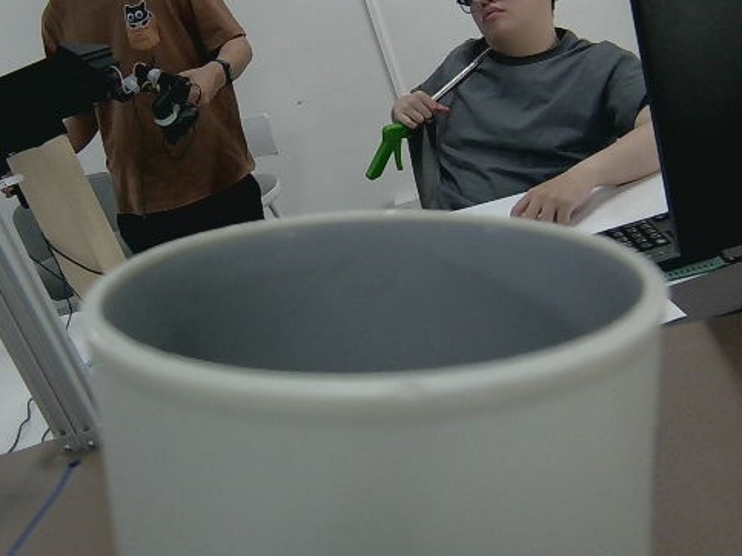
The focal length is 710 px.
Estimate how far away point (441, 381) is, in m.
0.07
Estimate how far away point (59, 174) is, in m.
1.45
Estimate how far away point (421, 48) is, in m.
2.47
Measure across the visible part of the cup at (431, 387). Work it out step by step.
Actual size ≈ 7.5 cm
Opposite edges: (94, 387), (656, 387)
Apparent size = 656 - 94 = 562 px
